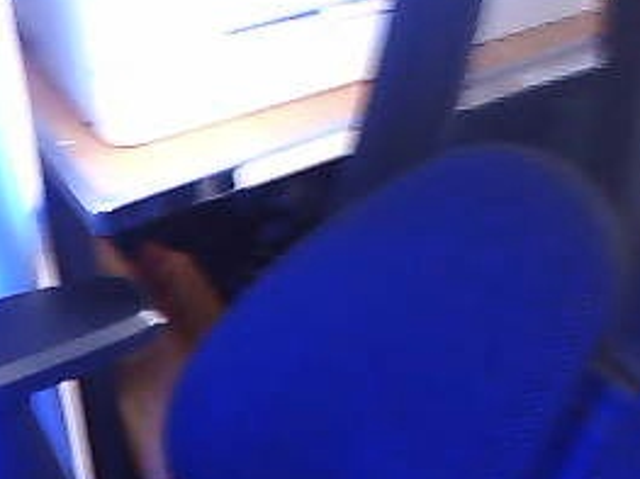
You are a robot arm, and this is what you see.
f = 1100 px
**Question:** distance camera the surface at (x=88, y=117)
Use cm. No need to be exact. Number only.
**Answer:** 73

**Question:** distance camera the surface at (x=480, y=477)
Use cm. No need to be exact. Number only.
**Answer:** 51

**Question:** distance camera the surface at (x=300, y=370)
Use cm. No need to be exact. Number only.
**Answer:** 58

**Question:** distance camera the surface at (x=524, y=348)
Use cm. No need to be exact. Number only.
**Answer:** 48

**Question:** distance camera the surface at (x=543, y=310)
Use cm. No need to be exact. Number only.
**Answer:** 47

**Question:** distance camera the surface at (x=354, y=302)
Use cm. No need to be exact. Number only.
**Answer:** 55

